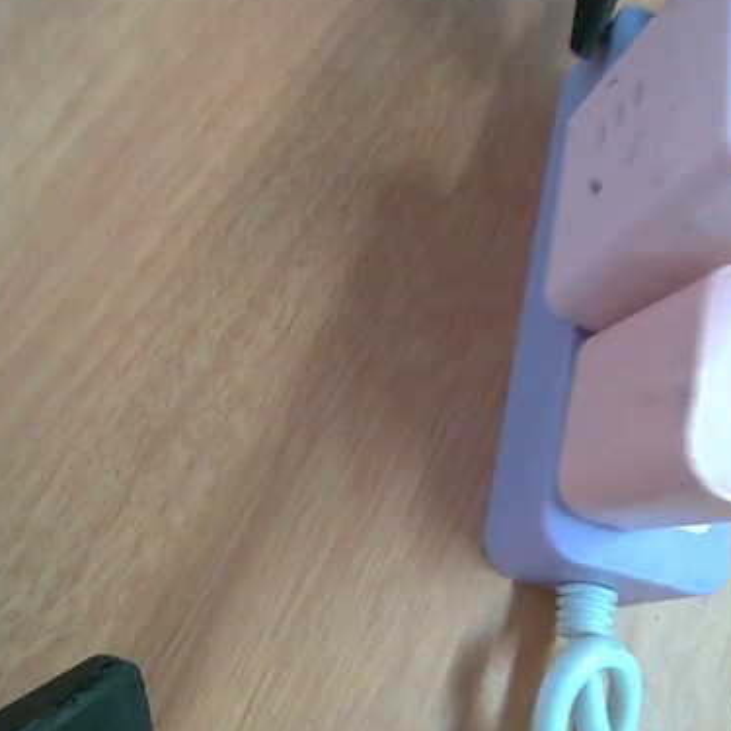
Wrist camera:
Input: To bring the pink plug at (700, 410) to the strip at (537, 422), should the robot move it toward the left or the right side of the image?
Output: left
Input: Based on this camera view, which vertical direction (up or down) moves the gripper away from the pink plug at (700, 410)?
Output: down
